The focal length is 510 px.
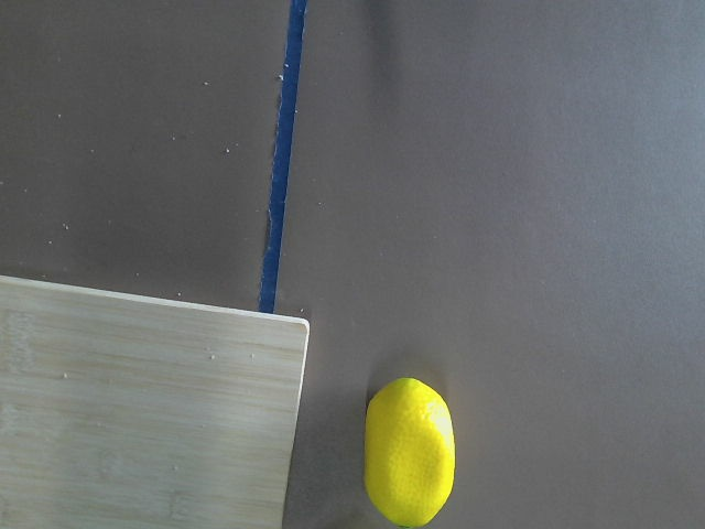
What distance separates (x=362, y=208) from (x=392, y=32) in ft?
0.370

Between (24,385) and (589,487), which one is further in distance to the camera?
(589,487)

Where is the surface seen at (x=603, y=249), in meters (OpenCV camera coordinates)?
(0.163, -0.009, 0.334)

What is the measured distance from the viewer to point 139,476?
31.9 centimetres

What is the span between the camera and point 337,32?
0.321 metres

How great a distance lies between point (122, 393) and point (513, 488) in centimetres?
26.0

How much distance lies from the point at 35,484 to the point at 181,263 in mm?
164

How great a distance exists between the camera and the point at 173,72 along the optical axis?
1.048 ft

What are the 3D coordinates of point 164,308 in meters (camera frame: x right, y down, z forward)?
(-0.116, 0.028, 0.313)

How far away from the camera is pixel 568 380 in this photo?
33.7 cm

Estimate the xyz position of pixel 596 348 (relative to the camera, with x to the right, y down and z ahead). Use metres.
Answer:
(0.160, 0.057, 0.337)

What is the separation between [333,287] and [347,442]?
0.102m

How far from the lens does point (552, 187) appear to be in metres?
0.331

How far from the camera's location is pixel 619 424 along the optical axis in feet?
1.115

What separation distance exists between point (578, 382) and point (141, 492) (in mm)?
290

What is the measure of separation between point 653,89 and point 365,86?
18.8 cm

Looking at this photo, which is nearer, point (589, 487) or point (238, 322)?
point (238, 322)

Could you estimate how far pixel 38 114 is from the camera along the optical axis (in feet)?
1.043

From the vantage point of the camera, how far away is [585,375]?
337 millimetres

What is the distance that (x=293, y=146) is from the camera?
0.324m
